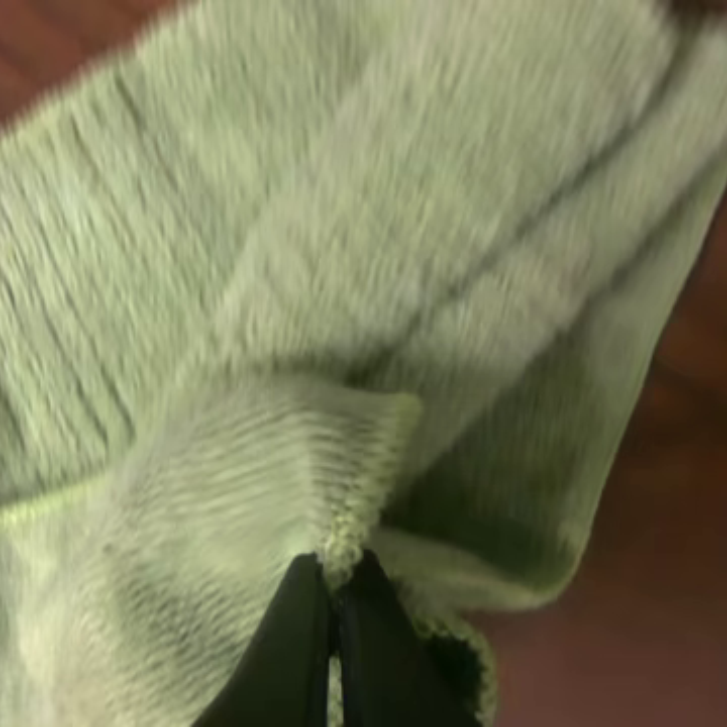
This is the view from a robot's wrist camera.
Operator: Where in the image do you see the cloth, and how far from the camera (in inches)?
Robot: (213, 303), 6.2 inches
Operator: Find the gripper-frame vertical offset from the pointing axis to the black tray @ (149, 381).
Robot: Not in this picture
